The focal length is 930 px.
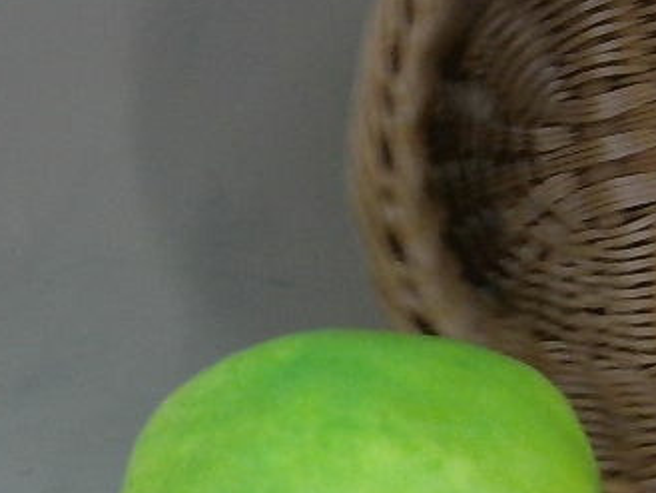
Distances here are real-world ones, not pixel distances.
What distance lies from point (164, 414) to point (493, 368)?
50mm

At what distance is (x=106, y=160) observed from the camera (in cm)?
31.5

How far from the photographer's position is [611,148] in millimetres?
326

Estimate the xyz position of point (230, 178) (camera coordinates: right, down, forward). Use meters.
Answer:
(-0.034, -0.024, 0.321)

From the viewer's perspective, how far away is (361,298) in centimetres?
32.9

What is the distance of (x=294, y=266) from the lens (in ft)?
1.067

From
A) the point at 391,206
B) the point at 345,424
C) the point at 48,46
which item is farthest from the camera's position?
the point at 48,46

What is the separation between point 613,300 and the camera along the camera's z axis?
1.076 feet

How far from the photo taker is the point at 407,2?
10.13 inches

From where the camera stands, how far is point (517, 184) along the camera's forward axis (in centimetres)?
32.3

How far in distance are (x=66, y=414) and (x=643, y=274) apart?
0.672ft

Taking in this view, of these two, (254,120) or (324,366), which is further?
(254,120)

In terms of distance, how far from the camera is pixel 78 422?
31.6 centimetres

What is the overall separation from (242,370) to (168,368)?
0.190 m

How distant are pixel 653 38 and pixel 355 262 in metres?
0.128

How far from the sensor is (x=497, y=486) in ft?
0.400

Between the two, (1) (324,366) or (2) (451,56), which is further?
(2) (451,56)

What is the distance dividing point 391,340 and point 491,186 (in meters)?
0.190

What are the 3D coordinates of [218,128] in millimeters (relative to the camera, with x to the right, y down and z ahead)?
(-38, -41, 320)

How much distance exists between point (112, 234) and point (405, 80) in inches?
4.70

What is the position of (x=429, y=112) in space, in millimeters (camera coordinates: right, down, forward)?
(34, -45, 318)

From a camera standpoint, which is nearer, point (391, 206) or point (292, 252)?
point (391, 206)

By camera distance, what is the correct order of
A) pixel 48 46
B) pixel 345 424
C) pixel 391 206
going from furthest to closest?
pixel 48 46
pixel 391 206
pixel 345 424
